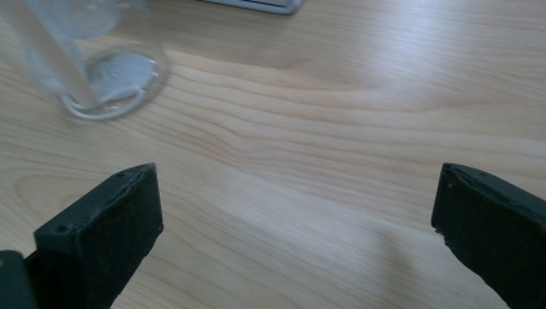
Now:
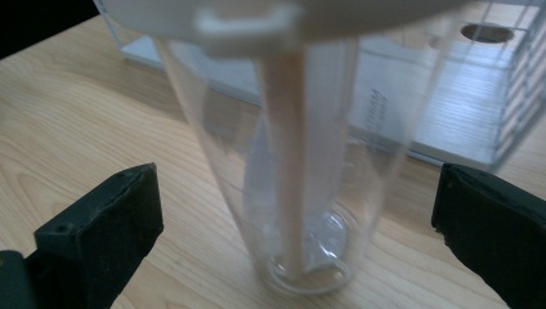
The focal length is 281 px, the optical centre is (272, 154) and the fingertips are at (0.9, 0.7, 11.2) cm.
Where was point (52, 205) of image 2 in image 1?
out of view
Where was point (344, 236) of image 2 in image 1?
[152, 73]
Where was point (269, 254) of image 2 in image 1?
[59, 91]
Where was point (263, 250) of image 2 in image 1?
[49, 86]
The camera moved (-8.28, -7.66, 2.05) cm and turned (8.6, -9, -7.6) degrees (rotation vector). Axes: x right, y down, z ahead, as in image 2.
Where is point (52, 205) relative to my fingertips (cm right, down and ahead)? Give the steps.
Match in image 1: out of view, so can't triangulate
Depth by eye ≈ 21.2 cm
Right of the camera ≈ -16.8 cm
Down from the camera ≈ 3.9 cm
From the fingertips = (right, down, depth) − fingertips = (-16.8, 3.9, 21.2) − (0.9, 0.7, 11.2) = (-17.7, 3.2, 10.0) cm
Between the fingers? no
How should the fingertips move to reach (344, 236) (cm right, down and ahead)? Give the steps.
Match in image 1: (152, 73)
Lens distortion: small
Without the rotation = (152, 73) rotated by (-8.6, 9, 7.6) degrees = (212, 109)
Parallax in x = 212 − 344 = -132 px
Pixels from centre = 212 − 272 = -60 px
Depth = (focal length × move right − pixels from centre × move ahead) / parallax = (281 × (-8.28) − (-60) × 2.05) / (-132) = (-2326.68 − (-123)) / (-132) = -2203.68 / (-132) = 16.7 cm
Right of the camera = (x − centre x) × depth / focal length = (344 − 272) × 16.7 / 281 = 4.3 cm
Down from the camera = (y − centre y) × depth / focal length = (236 − 154) × 16.7 / 281 = 4.9 cm
From the fingertips = (right, down, depth) − fingertips = (4.3, 4.9, 16.7) − (0.9, 0.7, 11.2) = (3.4, 4.2, 5.5) cm
Between the fingers? no
